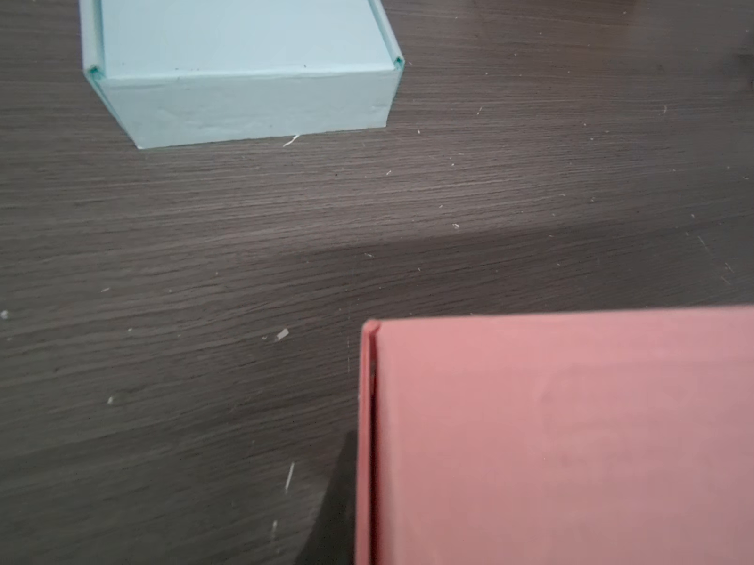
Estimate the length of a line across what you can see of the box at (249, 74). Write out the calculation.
Real span: about 15.2 cm
Opposite edges: (85, 74), (401, 74)
Span in pixels = 401 - 85 = 316 px
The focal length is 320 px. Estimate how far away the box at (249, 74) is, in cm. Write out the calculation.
Distance from the camera = focal length * real span / span in pixels = 320 * 15.2 / 316 = 15.4 cm
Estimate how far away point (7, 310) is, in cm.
13.6
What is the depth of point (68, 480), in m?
0.12
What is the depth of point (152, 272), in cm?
15.3
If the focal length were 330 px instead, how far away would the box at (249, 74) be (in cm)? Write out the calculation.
Distance from the camera = focal length * real span / span in pixels = 330 * 15.2 / 316 = 15.9 cm
